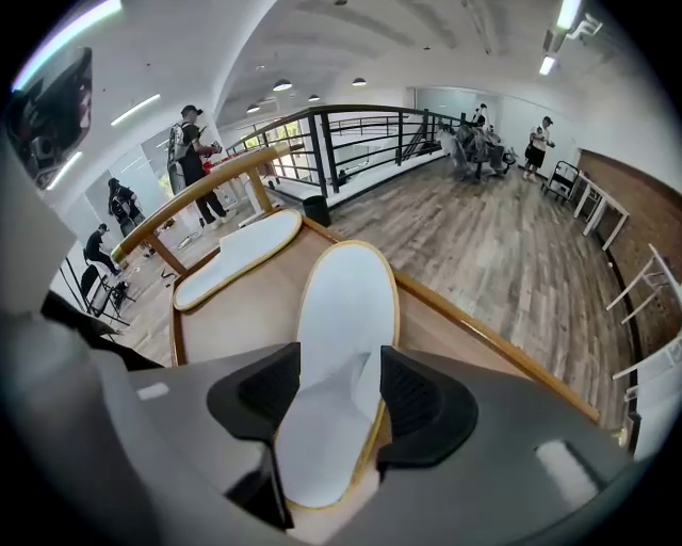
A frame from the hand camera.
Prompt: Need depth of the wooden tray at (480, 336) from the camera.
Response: About 0.124m

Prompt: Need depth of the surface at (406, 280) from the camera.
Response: About 0.175m

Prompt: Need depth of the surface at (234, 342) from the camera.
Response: About 0.165m

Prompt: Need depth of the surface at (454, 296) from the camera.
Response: About 0.856m

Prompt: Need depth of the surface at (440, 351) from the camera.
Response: About 0.127m

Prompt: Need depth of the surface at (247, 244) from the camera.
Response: About 0.274m

